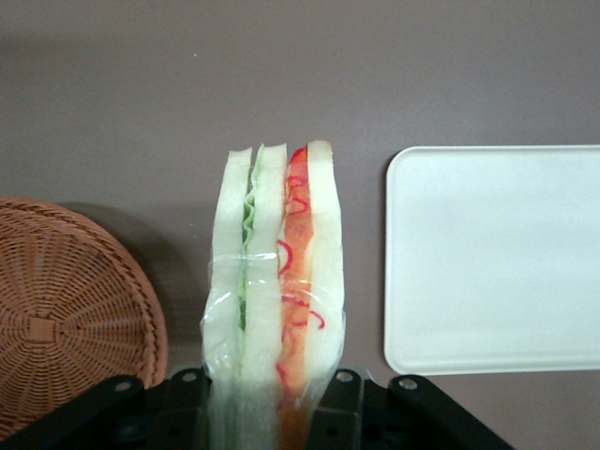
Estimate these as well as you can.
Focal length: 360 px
Between the point at [255, 173] and the point at [47, 112], the nearer to the camera turns out to be the point at [255, 173].
The point at [195, 242] has a depth from the camera of 16.2 inches.
Going straight from the point at [195, 242] to the point at [255, 173] covers 10.8 inches.
The camera is separated from the point at [202, 188] by 16.0 inches.
From the viewpoint of this photo, the point at [41, 251] is 15.3 inches away.
Looking through the camera, the point at [172, 179] is about 15.9 inches away.
From where the picture was taken, the point at [173, 247] is about 16.2 inches away.
